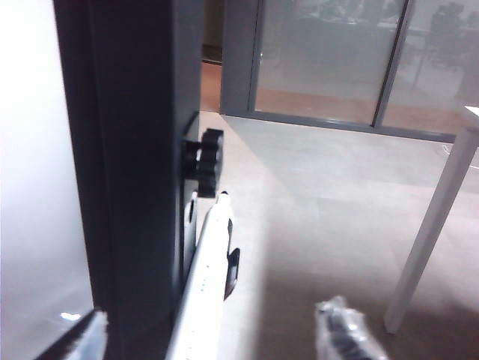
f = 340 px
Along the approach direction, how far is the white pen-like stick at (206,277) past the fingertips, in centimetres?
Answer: around 3.1 centimetres
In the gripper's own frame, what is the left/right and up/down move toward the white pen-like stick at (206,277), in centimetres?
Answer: 0.6 centimetres left, 2.0 centimetres down
